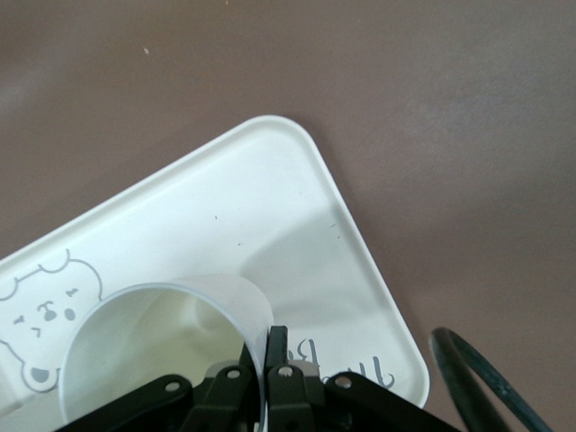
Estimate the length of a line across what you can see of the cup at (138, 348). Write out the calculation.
Real span ≈ 7.3 cm
Edges: (68, 348), (265, 349)
Span in pixels = √((265 − 68)² + (349 − 348)²) = 197 px
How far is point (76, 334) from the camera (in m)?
0.13
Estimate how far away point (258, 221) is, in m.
0.24
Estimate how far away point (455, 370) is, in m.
0.13
